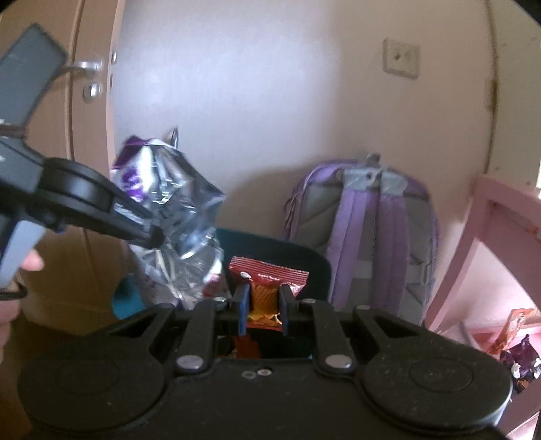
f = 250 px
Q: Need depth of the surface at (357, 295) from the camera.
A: That's 18.1 in.
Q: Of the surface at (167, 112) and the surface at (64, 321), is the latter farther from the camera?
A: Yes.
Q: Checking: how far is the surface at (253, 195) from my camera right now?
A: 24.0 in, roughly.
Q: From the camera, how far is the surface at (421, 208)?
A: I'd estimate 17.5 in.
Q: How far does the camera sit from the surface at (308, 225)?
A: About 19.4 in.
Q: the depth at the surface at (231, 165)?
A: I'd say 23.2 in.
